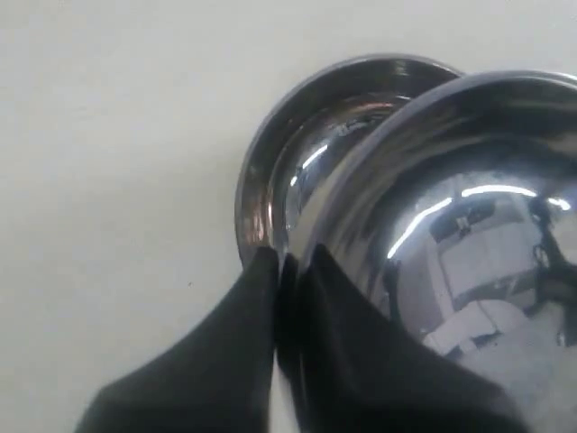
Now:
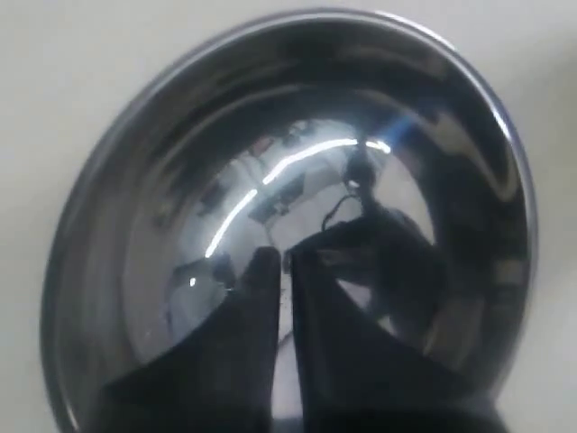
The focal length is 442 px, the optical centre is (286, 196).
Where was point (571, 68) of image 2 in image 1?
out of view
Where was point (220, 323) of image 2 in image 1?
on the gripper
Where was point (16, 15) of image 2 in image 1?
[199, 68]
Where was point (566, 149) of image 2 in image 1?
out of view
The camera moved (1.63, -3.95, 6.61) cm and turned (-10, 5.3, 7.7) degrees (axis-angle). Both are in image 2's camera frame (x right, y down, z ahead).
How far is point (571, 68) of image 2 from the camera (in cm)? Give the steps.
Match in image 1: out of view, so can't triangulate
Estimated depth ≈ 22.6 cm
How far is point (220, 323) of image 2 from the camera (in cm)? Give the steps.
Match in image 1: it moves with the camera, so can't triangulate
Estimated depth ≈ 8.4 cm
